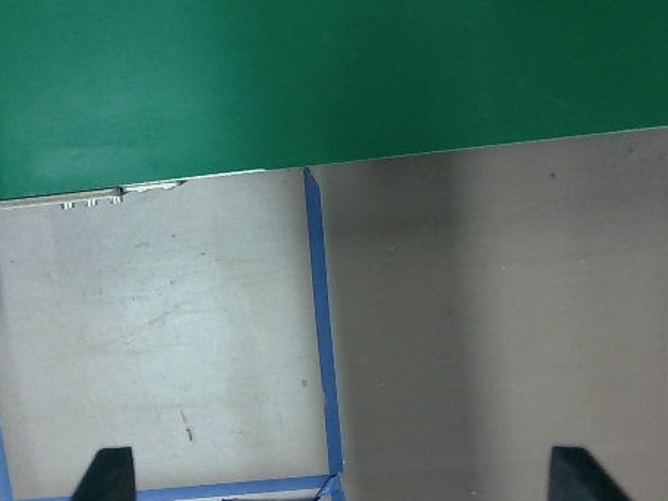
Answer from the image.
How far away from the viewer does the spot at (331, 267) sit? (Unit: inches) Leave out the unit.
18.2

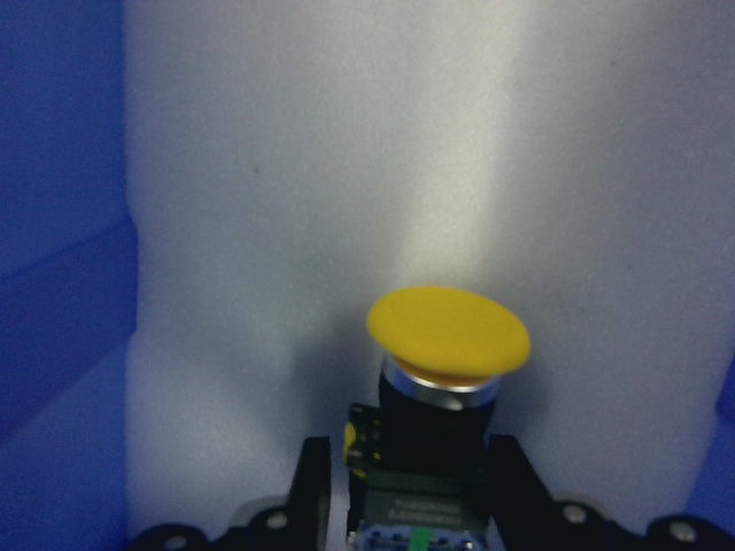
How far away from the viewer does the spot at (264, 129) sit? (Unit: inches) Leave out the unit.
5.5

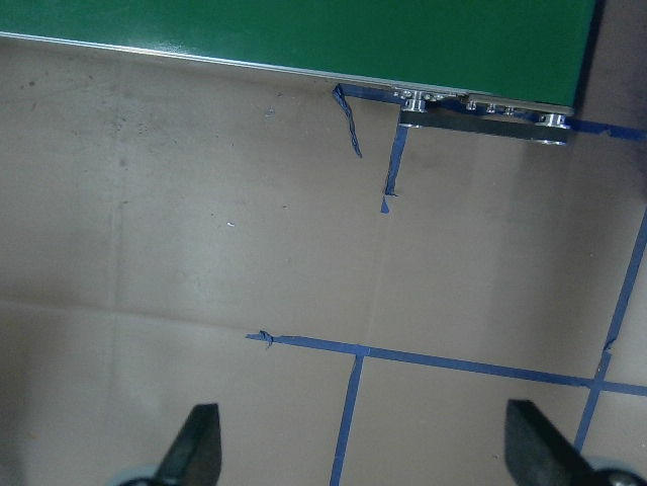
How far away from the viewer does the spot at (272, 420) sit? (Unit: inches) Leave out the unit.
18.8

